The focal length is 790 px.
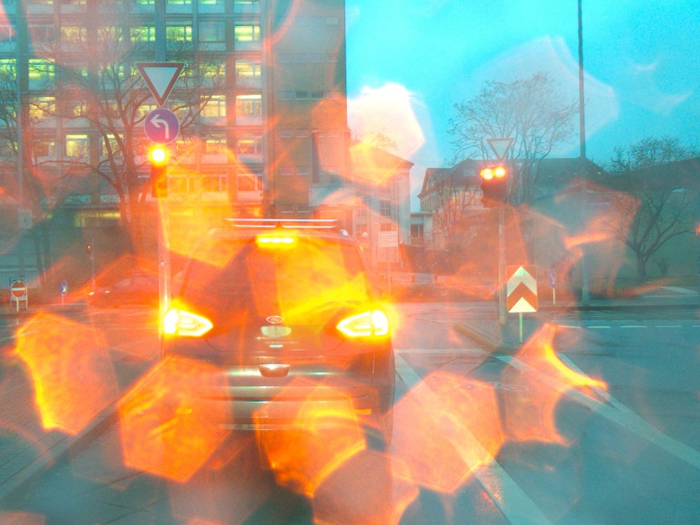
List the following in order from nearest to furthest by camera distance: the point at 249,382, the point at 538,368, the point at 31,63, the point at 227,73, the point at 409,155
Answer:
the point at 249,382 → the point at 538,368 → the point at 31,63 → the point at 227,73 → the point at 409,155

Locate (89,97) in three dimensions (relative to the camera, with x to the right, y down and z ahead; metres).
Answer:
(-4.32, -2.61, 12.91)

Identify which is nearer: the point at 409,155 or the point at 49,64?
the point at 49,64

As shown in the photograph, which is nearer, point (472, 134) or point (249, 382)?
point (249, 382)

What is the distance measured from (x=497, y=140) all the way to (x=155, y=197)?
65.8 m

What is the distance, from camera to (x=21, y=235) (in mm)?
30309

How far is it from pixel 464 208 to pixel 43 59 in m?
7.35

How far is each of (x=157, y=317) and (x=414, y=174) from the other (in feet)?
38.3

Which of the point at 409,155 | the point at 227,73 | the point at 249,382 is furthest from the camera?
the point at 409,155

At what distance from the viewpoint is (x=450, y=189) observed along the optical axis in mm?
13500

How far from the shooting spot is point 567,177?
43.2 ft

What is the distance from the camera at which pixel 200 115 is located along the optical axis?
13349 mm

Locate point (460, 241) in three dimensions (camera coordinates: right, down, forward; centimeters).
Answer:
(189, -34, 1351)

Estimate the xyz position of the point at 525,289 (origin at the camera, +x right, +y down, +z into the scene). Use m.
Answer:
(2.97, 0.43, 13.34)

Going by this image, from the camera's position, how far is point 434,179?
16.7 metres

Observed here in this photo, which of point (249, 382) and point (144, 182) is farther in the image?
point (144, 182)

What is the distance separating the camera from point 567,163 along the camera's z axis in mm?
13174

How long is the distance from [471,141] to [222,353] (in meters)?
11.9

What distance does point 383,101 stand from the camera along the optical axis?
1653cm

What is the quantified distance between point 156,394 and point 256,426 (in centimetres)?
72

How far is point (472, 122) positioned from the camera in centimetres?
1337

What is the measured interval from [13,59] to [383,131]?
24.3ft

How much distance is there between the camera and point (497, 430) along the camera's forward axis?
43.1ft
